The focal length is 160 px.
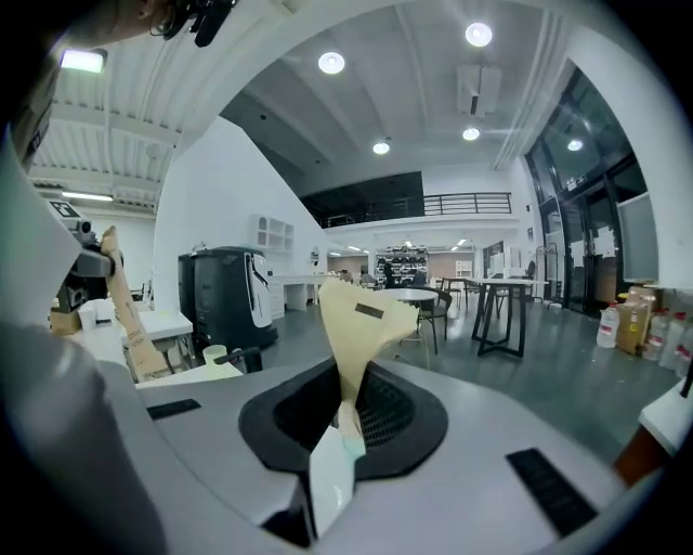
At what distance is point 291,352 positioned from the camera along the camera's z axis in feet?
5.16

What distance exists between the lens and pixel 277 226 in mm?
3131

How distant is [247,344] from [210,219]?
2.06 m

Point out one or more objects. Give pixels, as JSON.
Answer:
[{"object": "pale toothbrush handle", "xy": [334, 468]}]

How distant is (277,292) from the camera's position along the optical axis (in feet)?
8.92

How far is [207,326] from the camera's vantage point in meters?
1.17

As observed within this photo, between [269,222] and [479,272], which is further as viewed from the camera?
[479,272]

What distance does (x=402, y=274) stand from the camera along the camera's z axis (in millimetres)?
5952

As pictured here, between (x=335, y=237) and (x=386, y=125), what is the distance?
5026 millimetres

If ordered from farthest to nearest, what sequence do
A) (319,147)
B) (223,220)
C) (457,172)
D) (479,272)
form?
(479,272), (319,147), (457,172), (223,220)

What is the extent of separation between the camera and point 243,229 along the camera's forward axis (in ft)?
8.57

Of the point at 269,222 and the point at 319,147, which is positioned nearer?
the point at 269,222

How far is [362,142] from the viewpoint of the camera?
18.863 feet

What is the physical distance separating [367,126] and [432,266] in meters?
8.22

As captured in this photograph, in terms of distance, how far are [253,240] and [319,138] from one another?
581.8 cm

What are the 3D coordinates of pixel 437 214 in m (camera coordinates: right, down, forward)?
(3.315, -2.326, 5.490)

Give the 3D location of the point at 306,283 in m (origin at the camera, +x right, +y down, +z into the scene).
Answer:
(-0.952, 0.165, 3.585)

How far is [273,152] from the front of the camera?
571.2cm
